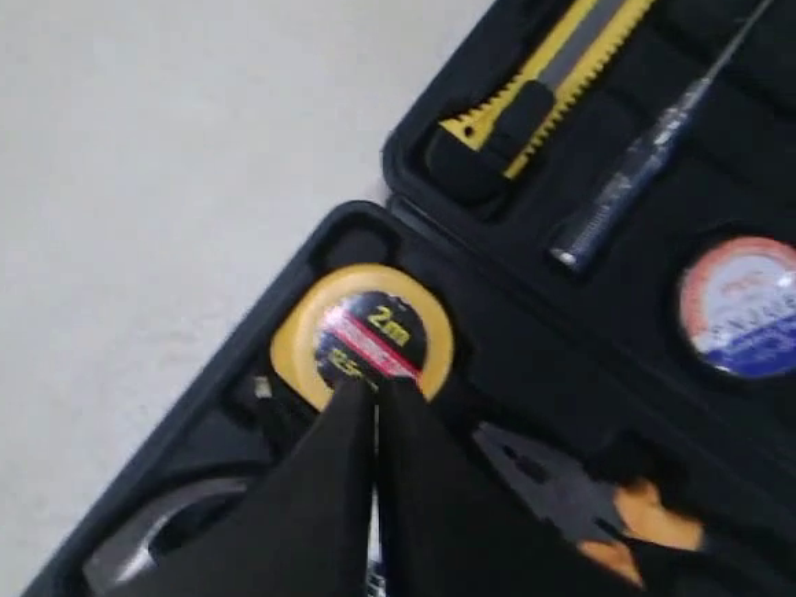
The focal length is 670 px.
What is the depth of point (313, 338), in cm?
23.6
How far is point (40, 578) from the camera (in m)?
0.260
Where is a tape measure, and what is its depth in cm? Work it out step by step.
Position in the image: (367, 324)
Opposite edges: (272, 343), (451, 326)
Apparent span = sqrt((451 - 272)^2 + (343 - 326)^2) = 180 px
Physical span: about 6.5 cm
Distance from the camera = focal length * physical span / apparent span = 670 * 6.5 / 180 = 24.2 cm
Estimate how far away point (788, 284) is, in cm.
24.4
